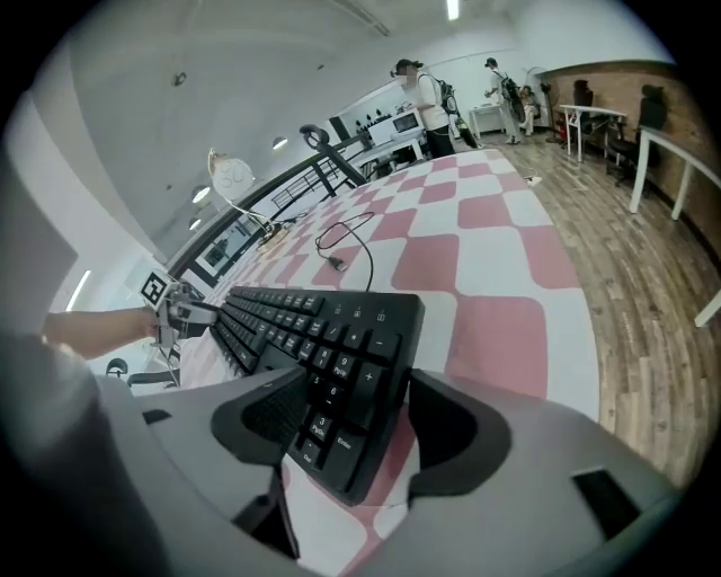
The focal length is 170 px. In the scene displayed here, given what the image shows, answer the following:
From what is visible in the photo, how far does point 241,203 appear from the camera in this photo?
1033 millimetres

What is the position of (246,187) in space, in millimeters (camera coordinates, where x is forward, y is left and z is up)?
(480, 375, 343)

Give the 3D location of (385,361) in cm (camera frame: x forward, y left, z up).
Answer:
(10.3, -2.0, -4.7)

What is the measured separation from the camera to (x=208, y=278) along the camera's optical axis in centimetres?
97.1

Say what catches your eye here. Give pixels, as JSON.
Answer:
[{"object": "keyboard", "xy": [303, 321]}]

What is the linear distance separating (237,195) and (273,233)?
7.85 inches

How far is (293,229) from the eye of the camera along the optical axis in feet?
2.140

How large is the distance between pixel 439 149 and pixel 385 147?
26.96 inches

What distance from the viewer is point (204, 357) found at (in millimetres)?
341

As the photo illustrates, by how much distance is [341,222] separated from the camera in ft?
1.353

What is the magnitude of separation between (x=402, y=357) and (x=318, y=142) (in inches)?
52.51

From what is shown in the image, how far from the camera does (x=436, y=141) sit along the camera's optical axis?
1.521 m

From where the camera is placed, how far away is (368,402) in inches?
3.70

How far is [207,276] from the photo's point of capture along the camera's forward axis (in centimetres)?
96.5
